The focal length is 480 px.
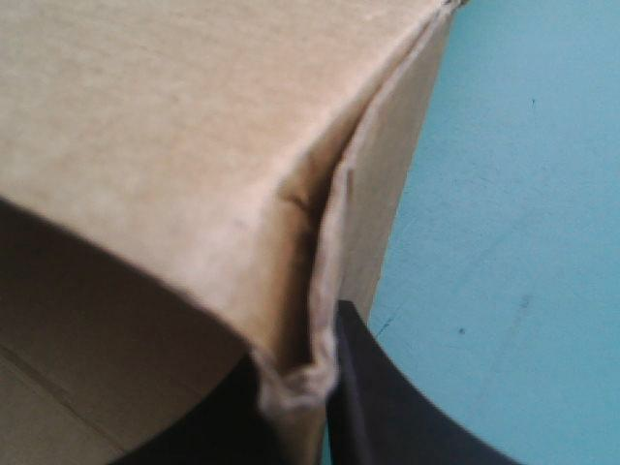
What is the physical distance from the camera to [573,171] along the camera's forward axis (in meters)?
0.282

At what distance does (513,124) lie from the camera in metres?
0.301

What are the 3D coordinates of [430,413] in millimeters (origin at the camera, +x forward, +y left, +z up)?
(74, -19, -31)

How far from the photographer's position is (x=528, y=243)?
0.858 feet

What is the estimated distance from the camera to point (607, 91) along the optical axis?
309mm

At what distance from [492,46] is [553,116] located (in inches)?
2.69

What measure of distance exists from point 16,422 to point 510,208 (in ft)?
0.898

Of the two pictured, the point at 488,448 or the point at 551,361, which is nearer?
the point at 488,448

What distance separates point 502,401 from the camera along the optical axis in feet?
0.732

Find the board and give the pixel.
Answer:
(195, 145)

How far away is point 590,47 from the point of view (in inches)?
12.93

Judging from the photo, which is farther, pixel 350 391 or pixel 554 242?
pixel 554 242

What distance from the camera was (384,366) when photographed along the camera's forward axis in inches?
3.46

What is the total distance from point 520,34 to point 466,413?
0.257 m

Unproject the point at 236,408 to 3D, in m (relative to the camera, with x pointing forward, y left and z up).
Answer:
(0.073, 0.011, -0.030)

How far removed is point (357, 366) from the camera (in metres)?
0.087

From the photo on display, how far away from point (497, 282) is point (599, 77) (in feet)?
0.546

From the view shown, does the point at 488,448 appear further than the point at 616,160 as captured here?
No
